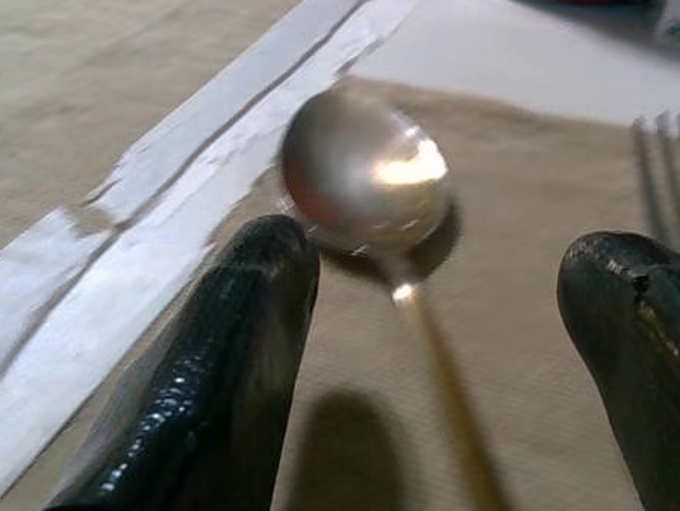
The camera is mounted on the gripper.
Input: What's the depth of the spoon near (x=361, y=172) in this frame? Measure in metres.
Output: Maybe 0.157 m.
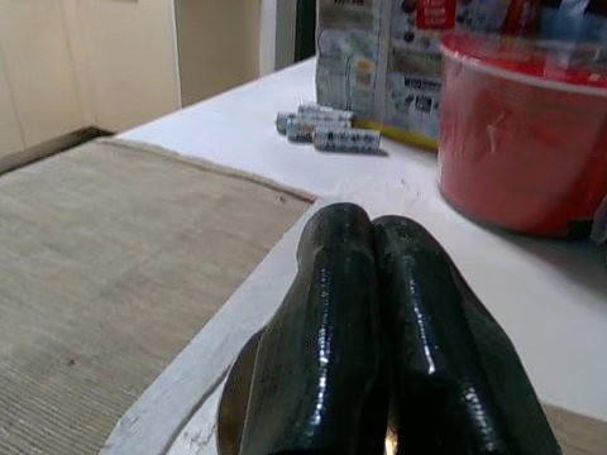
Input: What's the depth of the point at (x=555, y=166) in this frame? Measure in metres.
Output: Maybe 0.234 m.
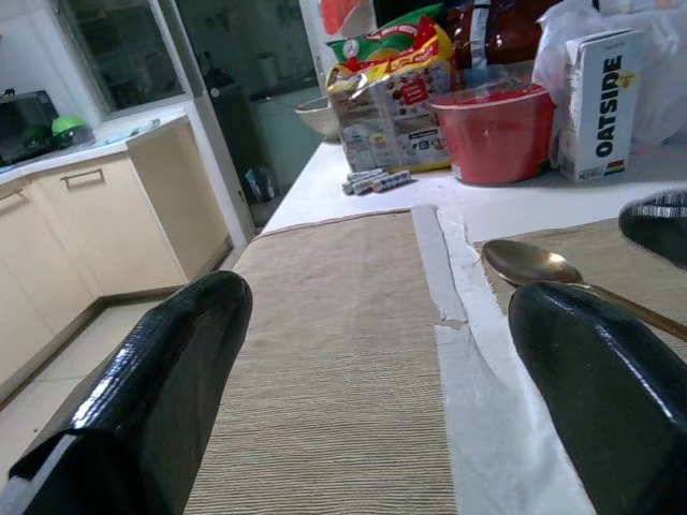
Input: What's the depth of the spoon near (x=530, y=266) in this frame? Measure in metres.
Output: Maybe 0.281 m.
